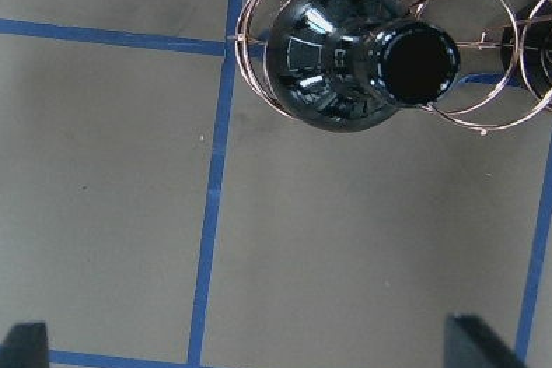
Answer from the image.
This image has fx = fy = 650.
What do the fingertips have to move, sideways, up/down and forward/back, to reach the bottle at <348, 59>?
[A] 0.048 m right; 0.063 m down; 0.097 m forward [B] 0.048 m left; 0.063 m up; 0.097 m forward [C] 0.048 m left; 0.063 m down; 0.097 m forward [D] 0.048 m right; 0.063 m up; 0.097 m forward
[D] 0.048 m right; 0.063 m up; 0.097 m forward

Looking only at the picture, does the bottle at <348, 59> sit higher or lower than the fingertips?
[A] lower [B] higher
[B] higher

